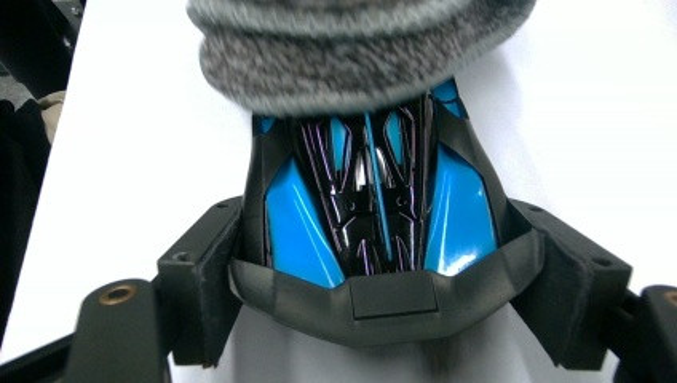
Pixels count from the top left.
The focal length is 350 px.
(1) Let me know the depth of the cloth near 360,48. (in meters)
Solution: Approximately 0.094 meters.
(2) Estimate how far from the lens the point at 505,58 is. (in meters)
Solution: Close to 0.142 meters.
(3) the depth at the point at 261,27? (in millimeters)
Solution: Roughly 92 millimeters.
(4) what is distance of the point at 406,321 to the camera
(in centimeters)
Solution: Roughly 6.0 centimeters.
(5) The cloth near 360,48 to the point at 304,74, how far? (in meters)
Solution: About 0.017 meters, straight-line.
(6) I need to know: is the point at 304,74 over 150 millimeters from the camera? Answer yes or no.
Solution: no
